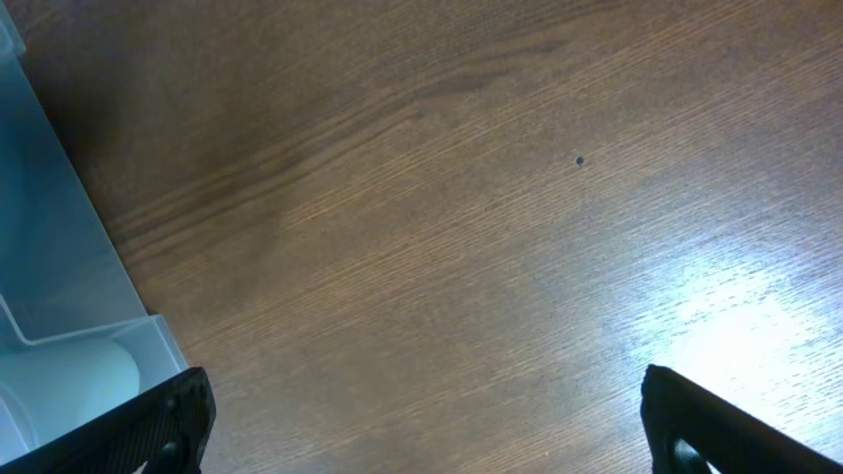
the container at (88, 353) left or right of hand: left
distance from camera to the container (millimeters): 260
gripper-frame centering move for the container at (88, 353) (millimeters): 203 to the left, then 103 down
